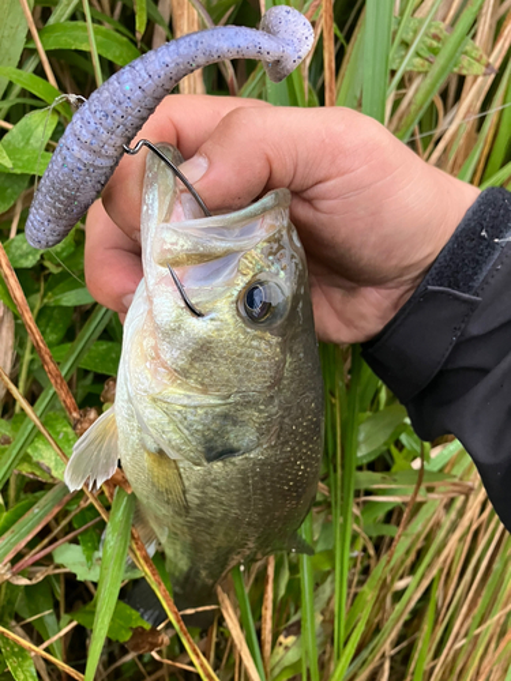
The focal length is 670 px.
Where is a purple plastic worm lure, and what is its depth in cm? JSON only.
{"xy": [138, 104], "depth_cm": 20.2}
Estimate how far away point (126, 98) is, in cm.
20.1
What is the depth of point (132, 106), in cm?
20.2
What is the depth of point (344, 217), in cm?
28.9
